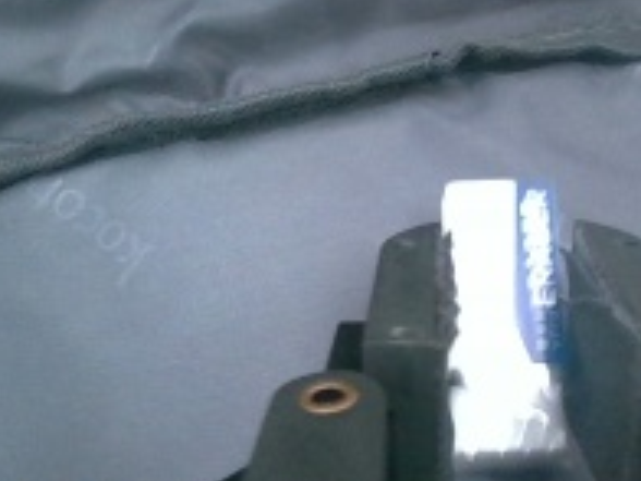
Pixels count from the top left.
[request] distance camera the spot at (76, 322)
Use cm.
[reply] 13 cm.
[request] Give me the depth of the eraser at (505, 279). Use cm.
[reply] 9 cm.
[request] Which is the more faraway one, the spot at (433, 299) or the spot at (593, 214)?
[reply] The spot at (593, 214).
